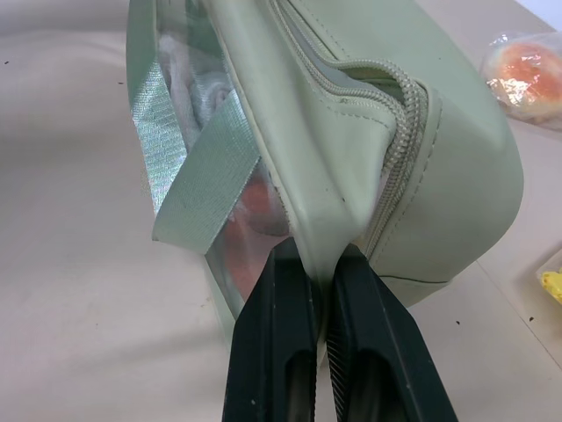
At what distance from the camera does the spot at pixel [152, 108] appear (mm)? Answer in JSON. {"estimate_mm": 170}
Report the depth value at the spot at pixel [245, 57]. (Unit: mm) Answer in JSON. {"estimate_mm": 89}
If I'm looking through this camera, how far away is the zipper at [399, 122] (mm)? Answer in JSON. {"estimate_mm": 82}
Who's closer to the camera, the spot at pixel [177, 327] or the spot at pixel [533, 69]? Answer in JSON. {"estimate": "spot at pixel [177, 327]"}
